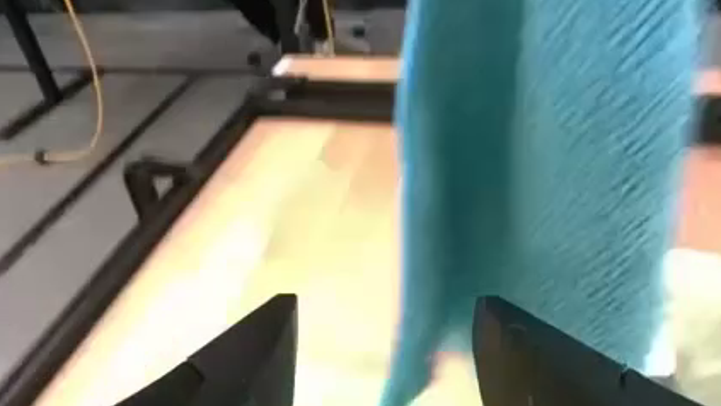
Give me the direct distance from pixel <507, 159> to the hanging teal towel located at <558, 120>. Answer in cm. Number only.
1.3

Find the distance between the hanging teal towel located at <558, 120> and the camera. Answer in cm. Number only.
10.9

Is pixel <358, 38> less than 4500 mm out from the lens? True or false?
True.

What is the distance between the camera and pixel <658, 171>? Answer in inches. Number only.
4.2

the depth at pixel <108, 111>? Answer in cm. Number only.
266.7

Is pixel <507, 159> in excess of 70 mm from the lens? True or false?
True.

